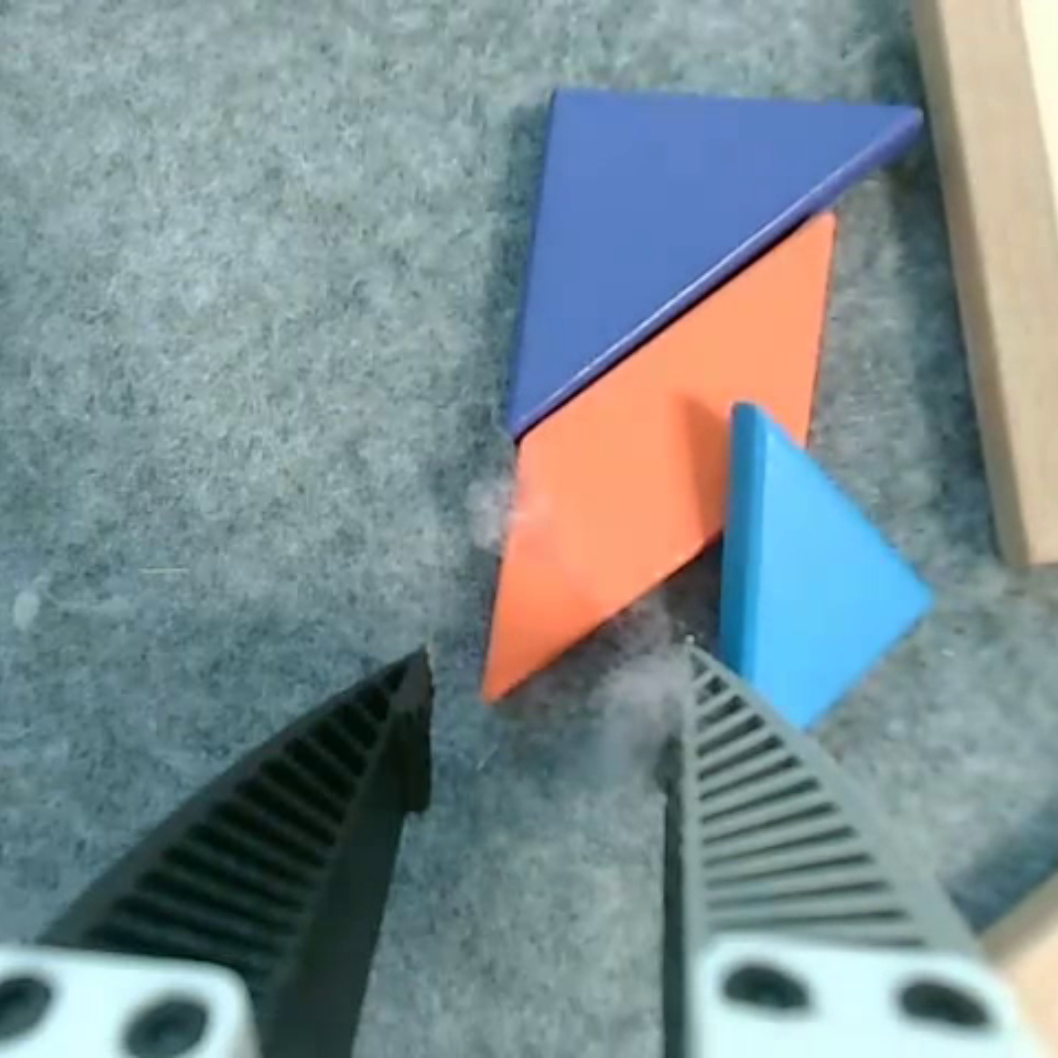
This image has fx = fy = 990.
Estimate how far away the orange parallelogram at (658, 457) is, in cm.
12.2
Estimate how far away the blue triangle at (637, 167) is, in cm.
13.4
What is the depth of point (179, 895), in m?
0.09
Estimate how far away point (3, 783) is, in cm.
14.7
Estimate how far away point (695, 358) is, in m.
0.12
